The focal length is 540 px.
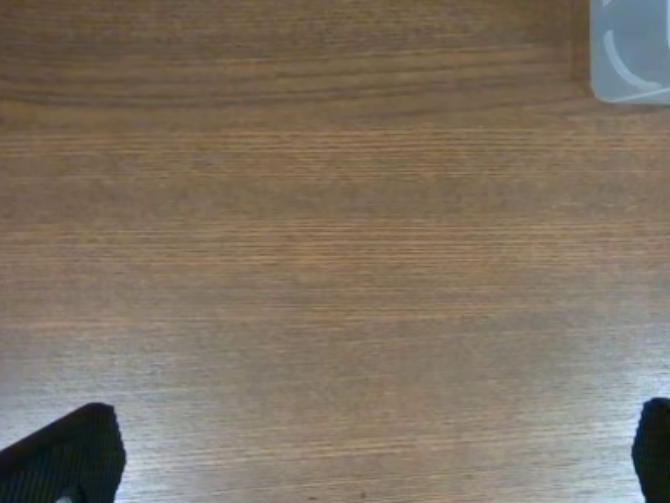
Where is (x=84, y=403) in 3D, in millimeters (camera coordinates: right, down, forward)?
(-127, 77, 289)

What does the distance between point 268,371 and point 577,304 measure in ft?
0.532

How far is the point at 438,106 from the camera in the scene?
265 mm

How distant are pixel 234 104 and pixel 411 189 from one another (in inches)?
3.81

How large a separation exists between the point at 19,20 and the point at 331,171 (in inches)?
6.61

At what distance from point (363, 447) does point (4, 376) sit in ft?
0.610

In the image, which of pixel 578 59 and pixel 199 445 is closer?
pixel 578 59

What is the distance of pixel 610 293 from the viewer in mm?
268

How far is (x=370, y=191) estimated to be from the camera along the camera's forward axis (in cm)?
27.0

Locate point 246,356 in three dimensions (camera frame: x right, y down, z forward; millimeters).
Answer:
(-44, 53, 282)

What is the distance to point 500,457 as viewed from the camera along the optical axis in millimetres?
279

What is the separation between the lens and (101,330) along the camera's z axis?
28.5 centimetres

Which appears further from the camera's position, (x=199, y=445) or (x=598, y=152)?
(x=199, y=445)

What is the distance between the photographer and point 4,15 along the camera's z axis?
273mm

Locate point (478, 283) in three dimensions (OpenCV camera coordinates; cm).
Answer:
(7.4, 1.6, 27.2)

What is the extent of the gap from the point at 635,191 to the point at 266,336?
0.663 feet

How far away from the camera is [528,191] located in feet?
0.872

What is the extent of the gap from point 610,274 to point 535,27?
13.1cm

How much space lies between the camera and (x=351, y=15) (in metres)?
0.263

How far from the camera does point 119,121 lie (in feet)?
0.901
